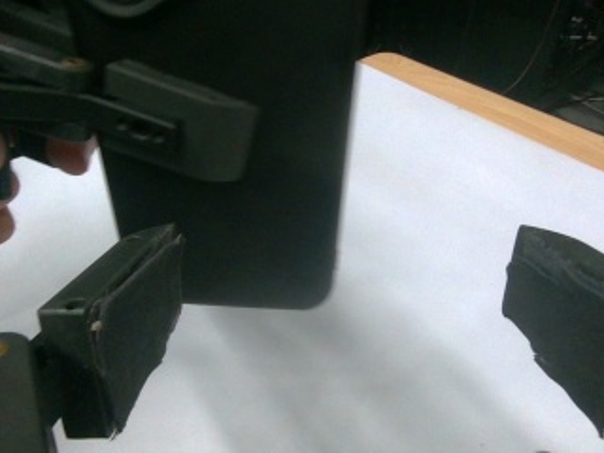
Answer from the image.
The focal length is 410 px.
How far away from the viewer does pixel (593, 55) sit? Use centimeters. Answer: 160.7
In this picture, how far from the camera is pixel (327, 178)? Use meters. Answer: 0.129
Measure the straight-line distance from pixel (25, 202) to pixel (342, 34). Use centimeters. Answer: 33.0
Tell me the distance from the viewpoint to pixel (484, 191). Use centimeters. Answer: 33.5
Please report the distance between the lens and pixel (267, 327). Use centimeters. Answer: 24.7
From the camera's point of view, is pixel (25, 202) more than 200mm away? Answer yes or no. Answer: yes
